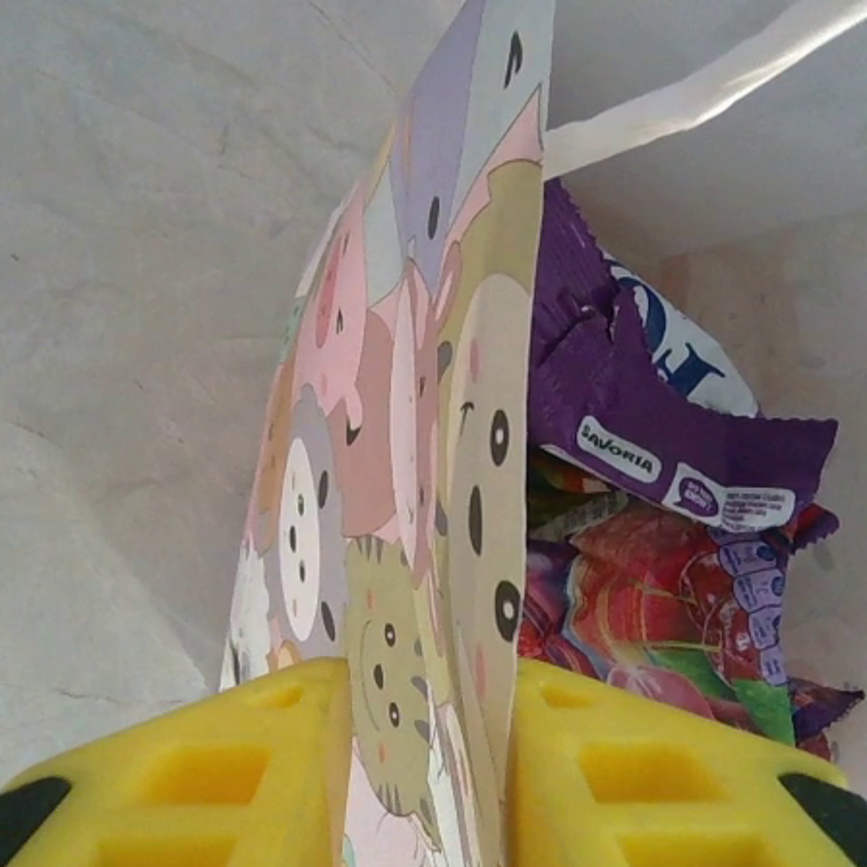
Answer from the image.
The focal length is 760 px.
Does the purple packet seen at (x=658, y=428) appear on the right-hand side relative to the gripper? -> yes
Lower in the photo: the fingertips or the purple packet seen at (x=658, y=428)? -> The fingertips are lower in the photo.
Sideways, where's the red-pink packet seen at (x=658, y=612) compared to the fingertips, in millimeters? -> 55 mm right, more or less.
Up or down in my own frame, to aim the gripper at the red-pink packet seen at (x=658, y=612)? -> Shift down.
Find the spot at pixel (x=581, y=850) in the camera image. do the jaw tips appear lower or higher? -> In the camera image, the jaw tips appear higher than the spot at pixel (x=581, y=850).
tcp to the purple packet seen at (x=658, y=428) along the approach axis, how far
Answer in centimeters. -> About 9 cm along the axis.
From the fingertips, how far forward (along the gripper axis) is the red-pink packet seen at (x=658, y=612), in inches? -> That'd be 3 in.
